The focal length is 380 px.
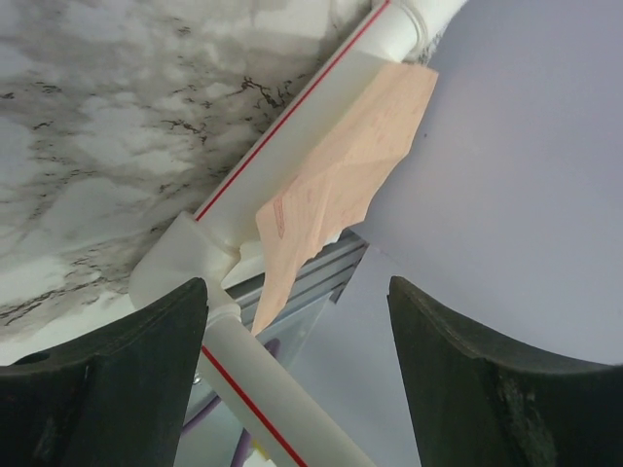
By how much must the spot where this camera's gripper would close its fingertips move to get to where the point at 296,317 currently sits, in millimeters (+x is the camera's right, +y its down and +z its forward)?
(-13, 66, 251)

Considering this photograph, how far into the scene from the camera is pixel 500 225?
30.6 centimetres

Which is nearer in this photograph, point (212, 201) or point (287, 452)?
point (287, 452)

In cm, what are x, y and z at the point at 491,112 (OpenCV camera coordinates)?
(13.4, -9.4, 28.7)

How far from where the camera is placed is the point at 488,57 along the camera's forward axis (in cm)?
27.7

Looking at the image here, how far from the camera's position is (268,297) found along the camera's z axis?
17.7 cm

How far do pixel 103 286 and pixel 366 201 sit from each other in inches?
8.75

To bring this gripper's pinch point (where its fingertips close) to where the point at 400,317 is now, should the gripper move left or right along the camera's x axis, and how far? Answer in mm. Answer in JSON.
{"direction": "right", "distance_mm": 36}

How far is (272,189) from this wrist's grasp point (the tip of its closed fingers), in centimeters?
4.4

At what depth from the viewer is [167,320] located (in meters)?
0.107

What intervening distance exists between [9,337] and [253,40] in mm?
150

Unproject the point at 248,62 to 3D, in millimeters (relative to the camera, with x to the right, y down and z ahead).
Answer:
(-26, -68, 149)

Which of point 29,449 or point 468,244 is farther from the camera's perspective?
point 468,244

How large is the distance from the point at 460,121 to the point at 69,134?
274 mm

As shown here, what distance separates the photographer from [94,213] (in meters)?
0.141

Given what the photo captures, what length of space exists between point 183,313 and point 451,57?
28.0 centimetres

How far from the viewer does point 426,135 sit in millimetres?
324

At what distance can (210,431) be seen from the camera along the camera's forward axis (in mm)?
400

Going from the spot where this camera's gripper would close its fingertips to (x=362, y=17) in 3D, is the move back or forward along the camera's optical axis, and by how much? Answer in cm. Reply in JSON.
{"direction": "forward", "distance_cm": 3.1}

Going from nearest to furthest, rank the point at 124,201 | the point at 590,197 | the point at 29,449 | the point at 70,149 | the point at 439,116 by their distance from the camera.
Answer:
1. the point at 29,449
2. the point at 70,149
3. the point at 124,201
4. the point at 590,197
5. the point at 439,116

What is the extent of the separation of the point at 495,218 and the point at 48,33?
0.993 ft

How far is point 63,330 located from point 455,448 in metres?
0.165

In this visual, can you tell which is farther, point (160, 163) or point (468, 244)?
point (468, 244)

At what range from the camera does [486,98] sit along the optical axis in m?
0.286

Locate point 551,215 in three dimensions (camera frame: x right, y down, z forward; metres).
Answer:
(0.176, -0.015, 0.281)

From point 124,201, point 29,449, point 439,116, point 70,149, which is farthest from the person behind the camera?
point 439,116

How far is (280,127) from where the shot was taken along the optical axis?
160 millimetres
